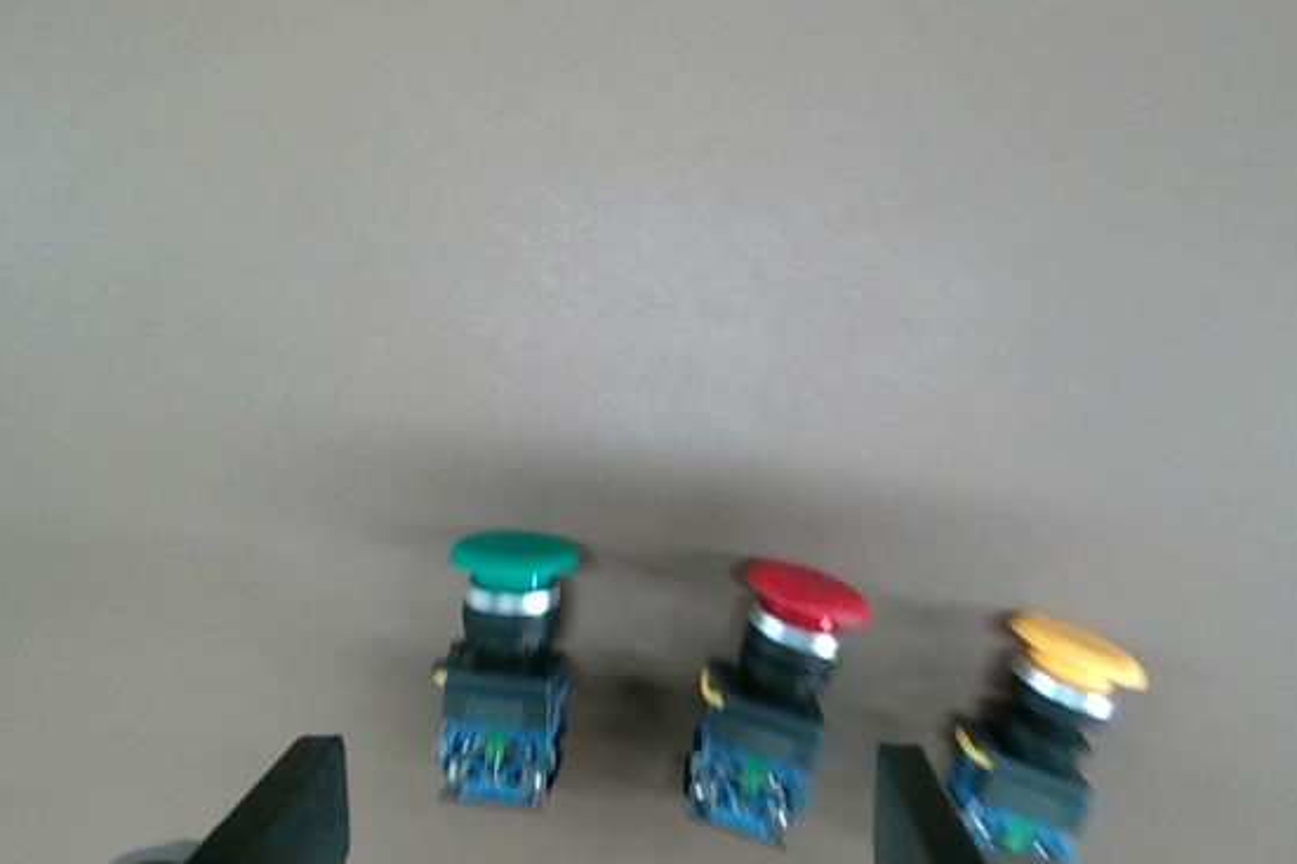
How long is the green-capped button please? 3.7cm
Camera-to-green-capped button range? 26.6cm
